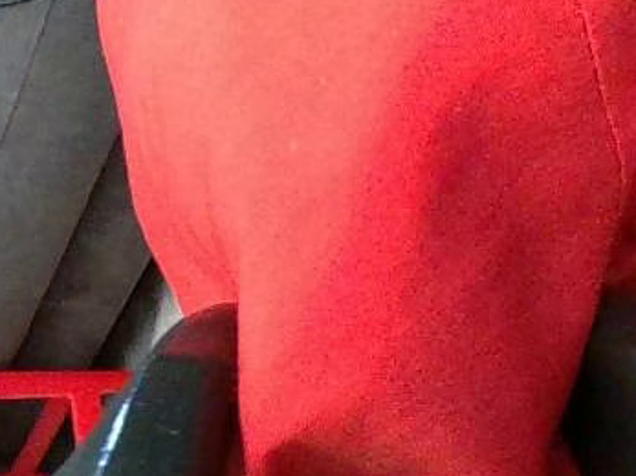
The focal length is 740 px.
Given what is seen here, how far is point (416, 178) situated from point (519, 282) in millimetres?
15

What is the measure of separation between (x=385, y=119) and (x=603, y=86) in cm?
2.6

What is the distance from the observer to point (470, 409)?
71mm

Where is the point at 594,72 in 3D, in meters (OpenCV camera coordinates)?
(0.030, -0.018, 0.080)

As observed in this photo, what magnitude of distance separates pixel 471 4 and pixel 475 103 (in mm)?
11

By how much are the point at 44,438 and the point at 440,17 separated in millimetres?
1099

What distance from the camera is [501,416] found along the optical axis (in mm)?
72

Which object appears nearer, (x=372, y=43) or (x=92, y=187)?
(x=372, y=43)

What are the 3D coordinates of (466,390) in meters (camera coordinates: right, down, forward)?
(0.014, 0.015, 0.071)

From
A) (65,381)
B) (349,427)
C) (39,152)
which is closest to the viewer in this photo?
(349,427)

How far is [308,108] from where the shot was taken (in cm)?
8.4

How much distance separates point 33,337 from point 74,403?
104 millimetres

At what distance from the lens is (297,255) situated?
0.249ft

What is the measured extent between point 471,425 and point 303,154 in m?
0.034

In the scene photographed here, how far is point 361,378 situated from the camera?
6.9 cm

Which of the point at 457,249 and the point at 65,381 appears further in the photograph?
the point at 65,381

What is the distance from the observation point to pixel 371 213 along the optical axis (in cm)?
7.1

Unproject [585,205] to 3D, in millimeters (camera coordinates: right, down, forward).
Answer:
(29, -3, 79)

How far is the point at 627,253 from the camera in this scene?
8.6 centimetres

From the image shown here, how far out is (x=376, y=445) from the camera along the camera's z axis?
0.071 metres

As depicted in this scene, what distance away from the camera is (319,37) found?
88 mm

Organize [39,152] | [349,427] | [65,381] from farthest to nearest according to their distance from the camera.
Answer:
[65,381], [39,152], [349,427]

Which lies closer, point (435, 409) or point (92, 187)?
point (435, 409)
